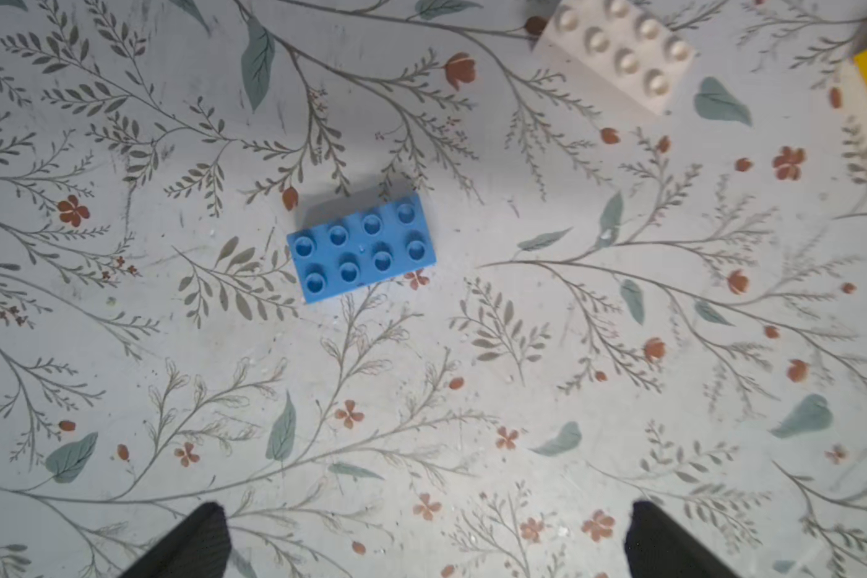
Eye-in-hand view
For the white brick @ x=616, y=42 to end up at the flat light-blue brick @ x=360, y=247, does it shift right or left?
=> left
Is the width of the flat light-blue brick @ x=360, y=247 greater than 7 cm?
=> no
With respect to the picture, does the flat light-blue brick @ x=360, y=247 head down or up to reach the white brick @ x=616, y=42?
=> up
